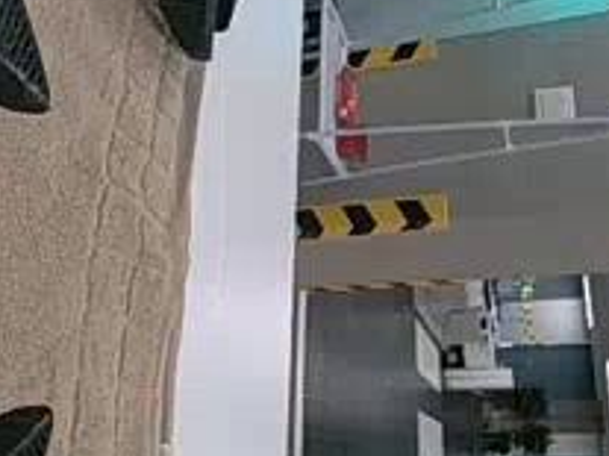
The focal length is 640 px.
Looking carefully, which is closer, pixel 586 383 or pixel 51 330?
pixel 51 330

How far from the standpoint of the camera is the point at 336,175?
220.6cm

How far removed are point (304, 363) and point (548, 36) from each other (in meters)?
1.852

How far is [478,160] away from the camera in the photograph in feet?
6.974

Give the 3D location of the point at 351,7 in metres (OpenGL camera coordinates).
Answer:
(0.173, 0.815, -2.402)

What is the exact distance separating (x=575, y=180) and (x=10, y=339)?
6.644ft

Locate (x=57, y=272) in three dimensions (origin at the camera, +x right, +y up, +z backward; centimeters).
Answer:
(-10.3, -1.9, -26.4)

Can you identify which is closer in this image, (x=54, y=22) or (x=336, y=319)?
(x=54, y=22)

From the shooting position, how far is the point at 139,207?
12.76 inches

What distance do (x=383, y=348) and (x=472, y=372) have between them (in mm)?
4288

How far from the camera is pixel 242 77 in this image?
50.9 centimetres

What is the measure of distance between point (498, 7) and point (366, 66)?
1.638 feet

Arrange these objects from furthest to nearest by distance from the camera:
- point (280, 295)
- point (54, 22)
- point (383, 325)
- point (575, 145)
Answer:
point (383, 325) → point (575, 145) → point (280, 295) → point (54, 22)

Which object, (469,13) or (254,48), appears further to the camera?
(469,13)

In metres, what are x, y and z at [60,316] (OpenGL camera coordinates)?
(-0.102, -0.037, -0.264)

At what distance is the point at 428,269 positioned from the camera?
2.646m

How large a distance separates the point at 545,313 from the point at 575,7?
13303 millimetres

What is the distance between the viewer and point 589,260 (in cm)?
249.5

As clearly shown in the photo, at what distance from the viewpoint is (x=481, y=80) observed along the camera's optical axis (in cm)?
225.8

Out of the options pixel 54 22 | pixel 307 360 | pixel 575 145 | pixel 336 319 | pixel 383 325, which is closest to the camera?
pixel 54 22

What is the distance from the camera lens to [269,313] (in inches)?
20.10

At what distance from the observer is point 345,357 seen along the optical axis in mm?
3998

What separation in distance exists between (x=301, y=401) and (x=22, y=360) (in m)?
2.973
